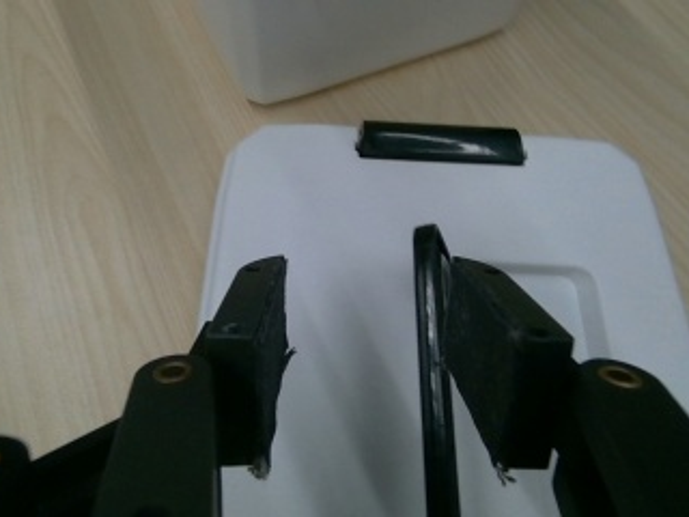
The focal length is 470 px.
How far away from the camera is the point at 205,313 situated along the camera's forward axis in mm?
166

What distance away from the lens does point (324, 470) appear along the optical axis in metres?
0.145

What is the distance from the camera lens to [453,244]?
17.9cm

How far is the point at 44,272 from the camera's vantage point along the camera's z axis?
0.616ft

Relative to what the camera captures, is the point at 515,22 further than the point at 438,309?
Yes

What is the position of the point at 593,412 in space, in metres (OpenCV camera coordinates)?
(0.033, 0.020, 0.064)

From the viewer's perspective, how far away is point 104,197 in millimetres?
203

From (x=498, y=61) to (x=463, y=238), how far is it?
0.423 ft

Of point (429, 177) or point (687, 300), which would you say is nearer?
point (429, 177)

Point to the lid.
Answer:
(339, 205)

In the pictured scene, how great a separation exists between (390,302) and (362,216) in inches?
1.38

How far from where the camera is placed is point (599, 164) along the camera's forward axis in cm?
19.9

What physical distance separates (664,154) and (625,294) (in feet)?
0.355

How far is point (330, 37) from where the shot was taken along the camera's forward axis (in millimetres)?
204

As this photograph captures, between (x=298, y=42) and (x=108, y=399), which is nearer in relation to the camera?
(x=108, y=399)

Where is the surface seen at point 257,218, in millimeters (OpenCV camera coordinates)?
(-33, -15, 176)

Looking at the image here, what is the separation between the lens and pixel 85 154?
210 millimetres

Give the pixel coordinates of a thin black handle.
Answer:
[429,356]

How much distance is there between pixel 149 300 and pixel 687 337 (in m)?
0.203
